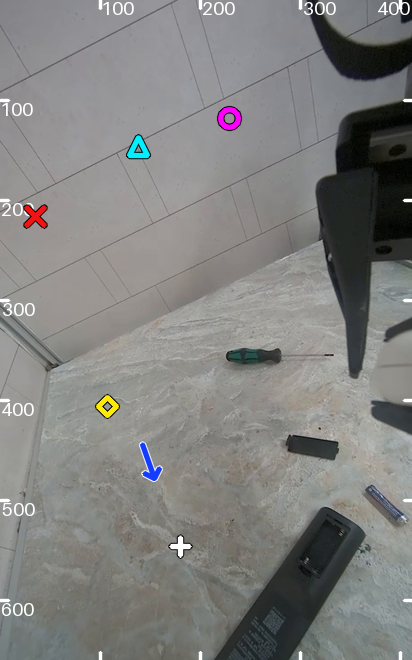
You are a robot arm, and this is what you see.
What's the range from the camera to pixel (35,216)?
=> 0.659 meters
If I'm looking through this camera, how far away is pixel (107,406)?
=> 0.556 meters
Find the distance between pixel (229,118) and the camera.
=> 0.671 meters
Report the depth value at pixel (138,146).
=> 0.654 meters
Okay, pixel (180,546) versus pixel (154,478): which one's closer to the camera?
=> pixel (180,546)
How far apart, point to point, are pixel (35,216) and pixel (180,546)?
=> 0.649 meters
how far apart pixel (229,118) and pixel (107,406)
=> 0.602 meters
